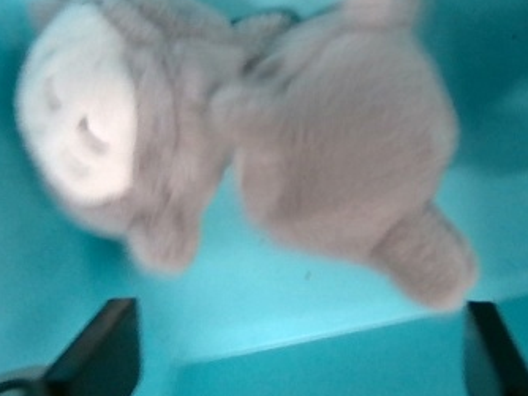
Prompt: Ignoring left-right and up-down, how far ahead of the fingers along the approach axis is the grey plush toy at (248,136)? (in mm) Roughly is fine.
Response: 35 mm.

Prompt: Within 29 mm, is the end effector aimed at the grey plush toy at (248,136)? (Y/N)
Response: N.

